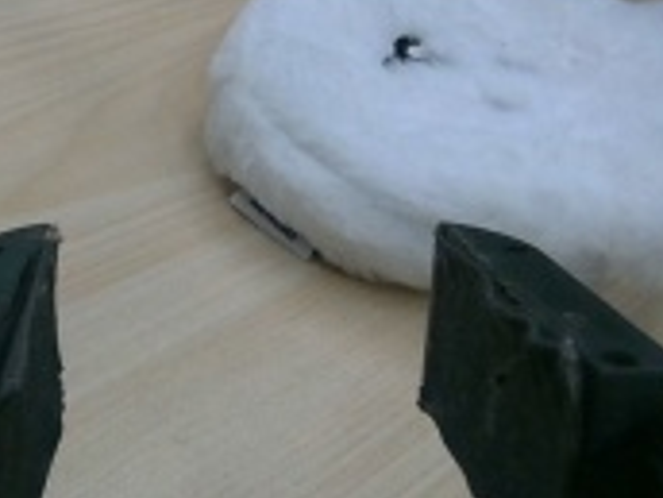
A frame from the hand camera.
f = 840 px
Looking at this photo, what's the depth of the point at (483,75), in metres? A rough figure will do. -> ~0.24m
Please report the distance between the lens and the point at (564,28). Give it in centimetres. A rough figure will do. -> ~26cm
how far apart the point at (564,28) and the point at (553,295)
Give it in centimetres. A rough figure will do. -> ~19cm
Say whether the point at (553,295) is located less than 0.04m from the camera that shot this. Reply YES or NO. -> NO
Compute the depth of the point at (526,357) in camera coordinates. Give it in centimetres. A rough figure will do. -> ~8cm
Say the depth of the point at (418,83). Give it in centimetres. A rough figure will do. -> ~22cm
